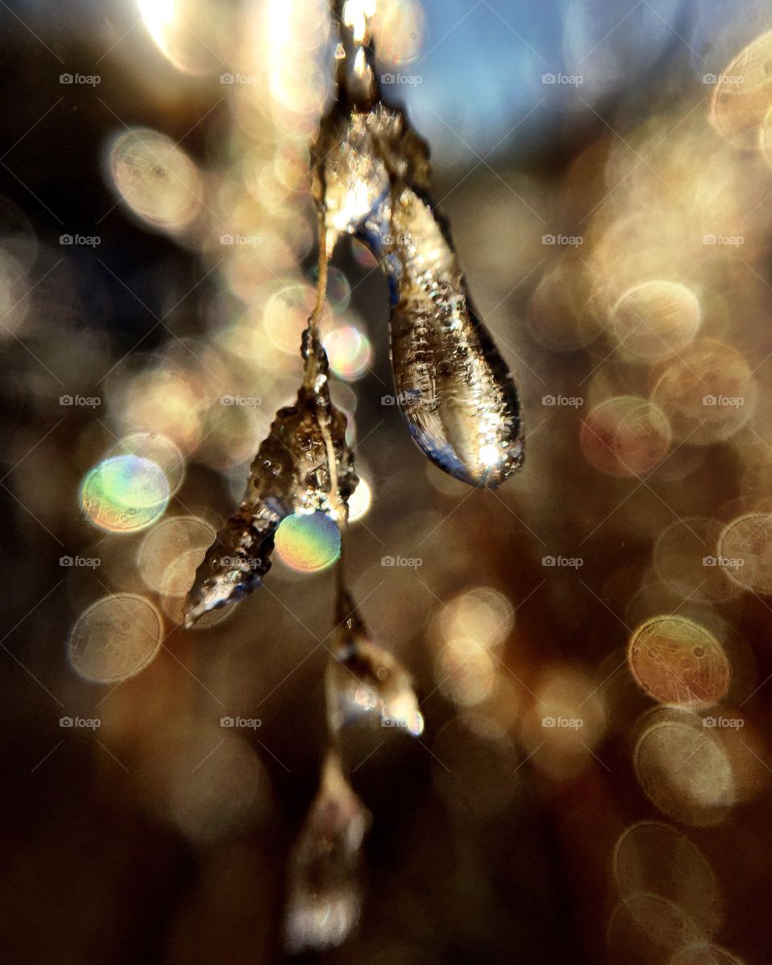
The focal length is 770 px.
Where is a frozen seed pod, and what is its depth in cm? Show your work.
Position in the image: (280, 488)
Endpoints: (190, 624), (326, 358)
Apparent size = √((326 - 190)² + (624 - 358)²) = 299 px
Physical size ≈ 1.2 cm
Depth = focal length · physical size / apparent size = 770 · 1.2 / 299 = 3.1 cm
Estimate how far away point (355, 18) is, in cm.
2.9
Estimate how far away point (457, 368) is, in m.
0.026
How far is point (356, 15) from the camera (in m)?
0.029
